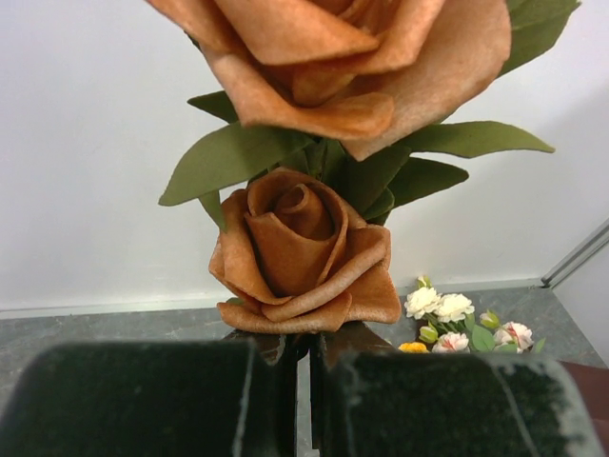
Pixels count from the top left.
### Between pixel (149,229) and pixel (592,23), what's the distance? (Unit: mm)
620 millimetres

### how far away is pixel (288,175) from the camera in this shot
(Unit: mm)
101 millimetres

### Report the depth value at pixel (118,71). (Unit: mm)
364 millimetres

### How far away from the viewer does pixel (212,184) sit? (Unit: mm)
91 millimetres

